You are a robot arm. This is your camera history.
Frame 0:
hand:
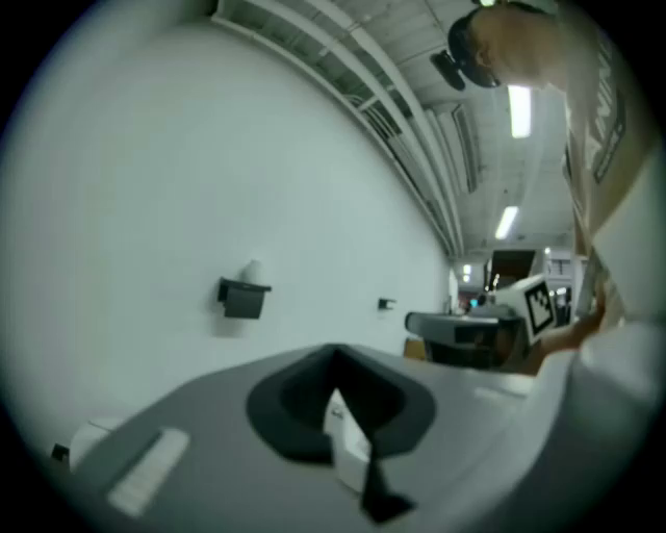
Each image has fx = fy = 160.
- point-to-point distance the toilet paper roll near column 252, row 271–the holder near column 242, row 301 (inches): 5.3
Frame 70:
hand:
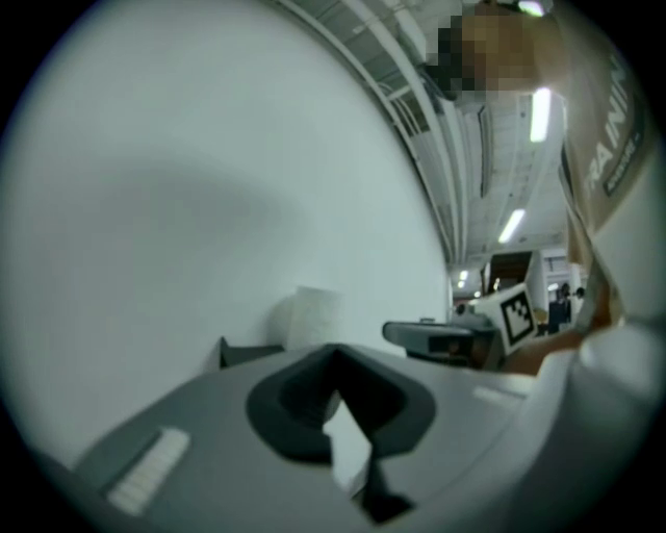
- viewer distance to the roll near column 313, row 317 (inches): 8.1
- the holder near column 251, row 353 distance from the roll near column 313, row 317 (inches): 3.9
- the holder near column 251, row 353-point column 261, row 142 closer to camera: holder near column 251, row 353
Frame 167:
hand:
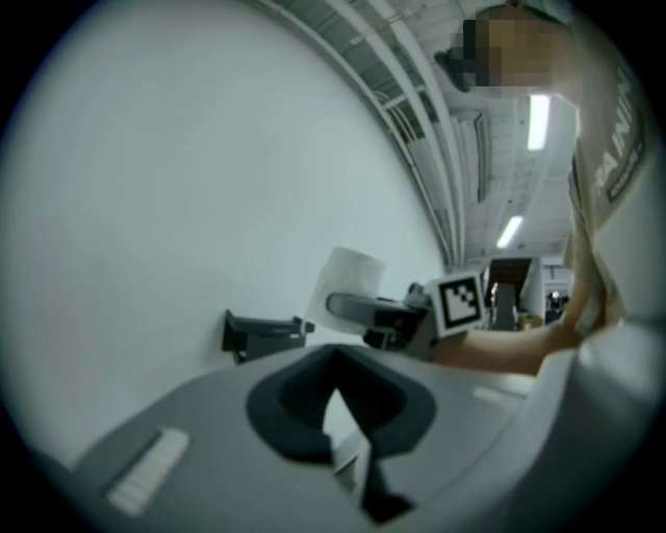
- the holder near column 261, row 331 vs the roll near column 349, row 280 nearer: roll
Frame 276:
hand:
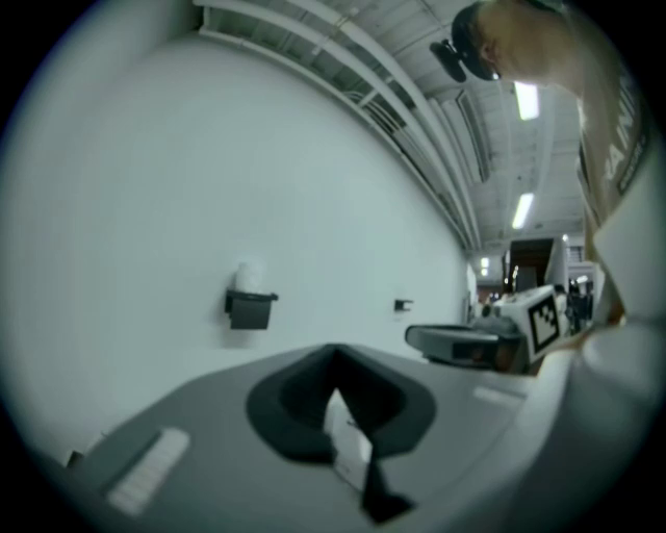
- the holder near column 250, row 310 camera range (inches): 18.4
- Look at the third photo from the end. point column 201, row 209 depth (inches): 6.7
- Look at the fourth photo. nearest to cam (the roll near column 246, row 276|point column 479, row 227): roll near column 246, row 276
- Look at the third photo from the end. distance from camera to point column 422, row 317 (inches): 39.4
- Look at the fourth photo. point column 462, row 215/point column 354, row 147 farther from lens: point column 462, row 215
